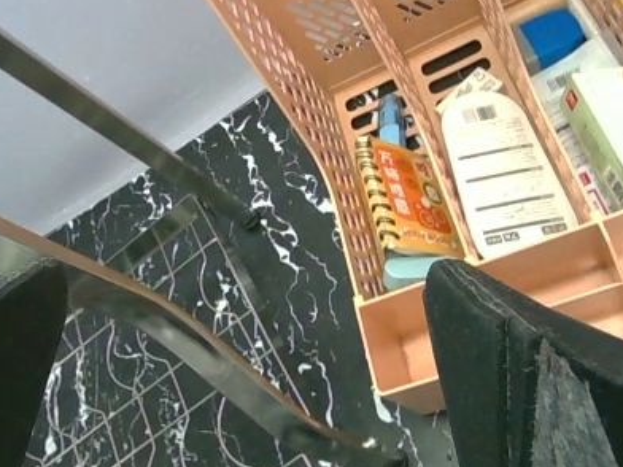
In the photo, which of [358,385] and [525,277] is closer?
[525,277]

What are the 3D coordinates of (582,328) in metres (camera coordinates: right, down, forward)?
(0.043, 0.015, 0.102)

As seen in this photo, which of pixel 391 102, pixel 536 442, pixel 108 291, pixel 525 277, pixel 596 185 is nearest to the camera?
pixel 536 442

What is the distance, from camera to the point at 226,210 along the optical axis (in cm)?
58.3

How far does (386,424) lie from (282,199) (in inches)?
9.25

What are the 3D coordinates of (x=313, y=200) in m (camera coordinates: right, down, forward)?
(0.002, -0.031, 0.594)

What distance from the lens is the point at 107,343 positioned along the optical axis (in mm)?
638

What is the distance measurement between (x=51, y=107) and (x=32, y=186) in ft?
0.390

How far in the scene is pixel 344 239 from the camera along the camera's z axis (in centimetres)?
46.1

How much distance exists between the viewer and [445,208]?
512 mm

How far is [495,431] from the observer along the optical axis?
0.110 meters

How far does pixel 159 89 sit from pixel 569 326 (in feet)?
2.024

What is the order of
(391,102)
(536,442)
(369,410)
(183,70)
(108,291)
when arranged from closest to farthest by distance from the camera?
(536,442), (108,291), (369,410), (391,102), (183,70)

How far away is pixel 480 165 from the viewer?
0.495 metres

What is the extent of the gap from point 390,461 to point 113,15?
1.504ft

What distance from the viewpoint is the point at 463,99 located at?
52.8 cm

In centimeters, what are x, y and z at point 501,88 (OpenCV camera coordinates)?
(16.0, -12.3, 52.9)

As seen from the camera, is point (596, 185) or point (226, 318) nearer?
point (596, 185)

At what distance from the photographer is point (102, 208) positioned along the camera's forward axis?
2.365 feet

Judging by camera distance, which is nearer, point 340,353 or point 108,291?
point 108,291

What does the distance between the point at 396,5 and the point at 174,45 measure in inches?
9.09

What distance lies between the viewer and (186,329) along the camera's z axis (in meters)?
0.306

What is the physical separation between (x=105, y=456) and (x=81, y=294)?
384 mm
